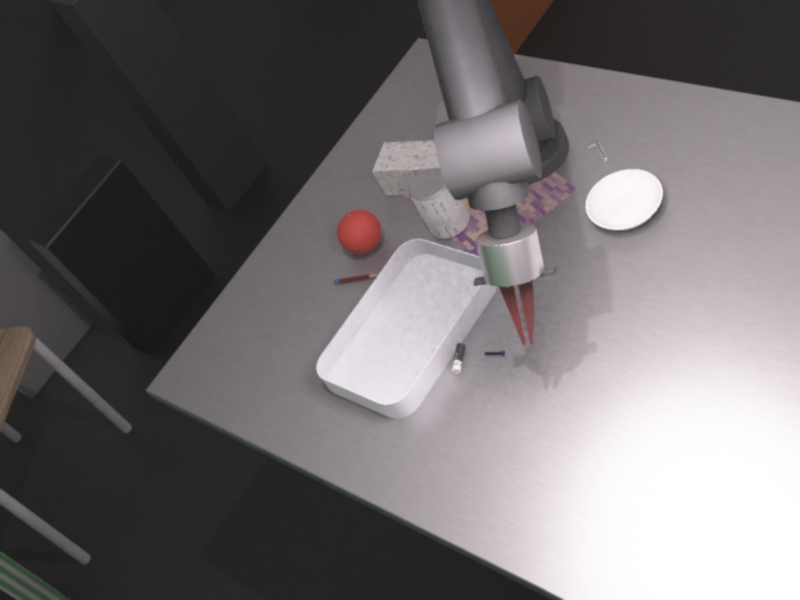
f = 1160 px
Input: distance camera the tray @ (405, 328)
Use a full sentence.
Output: As far as I can tell, the tray @ (405, 328) is 1.93 meters from the camera.
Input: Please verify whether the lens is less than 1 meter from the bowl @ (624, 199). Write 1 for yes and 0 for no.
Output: 0
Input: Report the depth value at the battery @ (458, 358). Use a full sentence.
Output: The camera is separated from the battery @ (458, 358) by 1.84 meters.
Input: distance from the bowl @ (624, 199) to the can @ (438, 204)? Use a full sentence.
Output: Taking depth into account, the bowl @ (624, 199) and the can @ (438, 204) are 0.31 meters apart.
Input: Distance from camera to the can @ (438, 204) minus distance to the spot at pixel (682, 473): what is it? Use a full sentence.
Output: The camera's distance to the can @ (438, 204) is greater than its distance to the spot at pixel (682, 473) by 0.36 meters.
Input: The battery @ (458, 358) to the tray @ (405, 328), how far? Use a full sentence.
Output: The Euclidean distance from the battery @ (458, 358) to the tray @ (405, 328) measures 0.13 meters.
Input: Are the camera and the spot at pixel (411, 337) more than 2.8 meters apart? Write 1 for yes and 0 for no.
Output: 0
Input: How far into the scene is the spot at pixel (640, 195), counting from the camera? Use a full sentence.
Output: The range from the camera to the spot at pixel (640, 195) is 1.91 meters.
